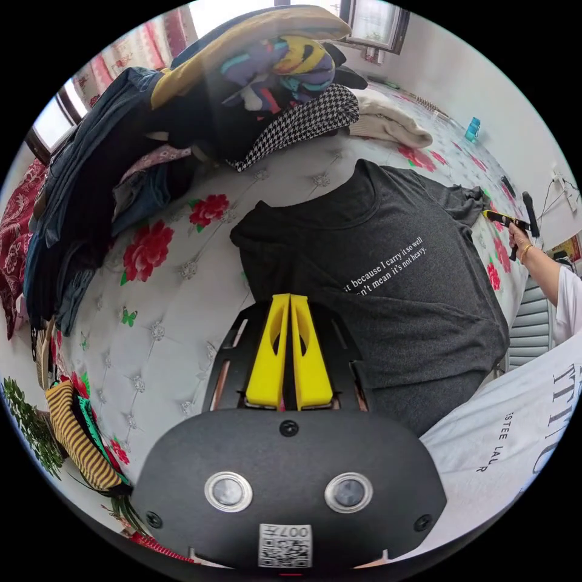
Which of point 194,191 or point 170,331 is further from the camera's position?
point 194,191

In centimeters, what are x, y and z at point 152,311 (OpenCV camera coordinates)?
(-36.0, 4.0, 34.6)

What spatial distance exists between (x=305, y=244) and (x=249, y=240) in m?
0.119

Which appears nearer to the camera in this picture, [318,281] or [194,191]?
[318,281]

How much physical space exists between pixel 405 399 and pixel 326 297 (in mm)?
301

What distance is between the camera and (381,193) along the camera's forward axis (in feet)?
1.309

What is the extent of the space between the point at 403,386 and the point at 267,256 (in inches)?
16.18

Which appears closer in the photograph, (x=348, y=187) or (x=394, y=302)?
(x=394, y=302)

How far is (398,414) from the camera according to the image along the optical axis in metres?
0.285

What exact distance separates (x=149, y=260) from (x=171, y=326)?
8.28 inches

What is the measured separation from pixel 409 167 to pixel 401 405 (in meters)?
0.788

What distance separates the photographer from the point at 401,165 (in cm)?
44.9

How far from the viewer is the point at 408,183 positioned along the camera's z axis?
0.410m

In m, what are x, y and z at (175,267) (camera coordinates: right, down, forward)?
(-0.298, -0.072, 0.368)

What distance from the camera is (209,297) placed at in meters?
0.351

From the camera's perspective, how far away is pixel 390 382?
299 millimetres

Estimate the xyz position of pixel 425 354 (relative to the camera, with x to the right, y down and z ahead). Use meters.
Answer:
(0.300, 0.134, 0.302)

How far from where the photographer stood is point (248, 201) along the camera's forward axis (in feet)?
1.314

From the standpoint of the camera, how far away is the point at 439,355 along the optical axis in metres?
0.299

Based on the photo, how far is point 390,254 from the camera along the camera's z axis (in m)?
0.356

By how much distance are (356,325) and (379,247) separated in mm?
190
